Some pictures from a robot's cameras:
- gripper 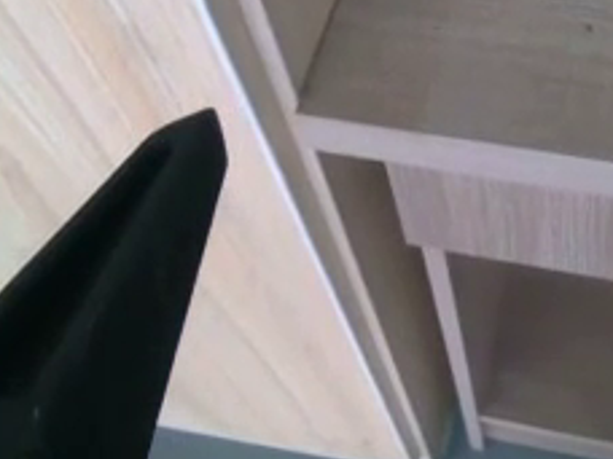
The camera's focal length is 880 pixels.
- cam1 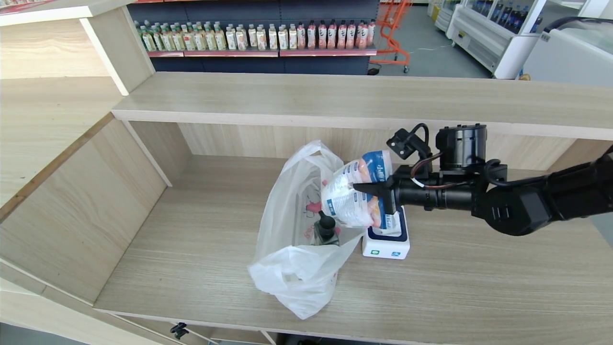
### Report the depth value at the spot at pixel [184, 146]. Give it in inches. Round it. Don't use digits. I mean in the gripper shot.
five inches

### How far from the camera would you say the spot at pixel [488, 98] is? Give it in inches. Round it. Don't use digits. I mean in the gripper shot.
fourteen inches

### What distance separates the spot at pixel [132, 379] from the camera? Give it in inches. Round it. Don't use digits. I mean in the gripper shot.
four inches

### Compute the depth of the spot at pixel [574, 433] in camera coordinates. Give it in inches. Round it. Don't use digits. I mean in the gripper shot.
thirty-three inches

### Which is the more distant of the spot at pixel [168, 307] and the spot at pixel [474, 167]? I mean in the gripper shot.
the spot at pixel [474, 167]

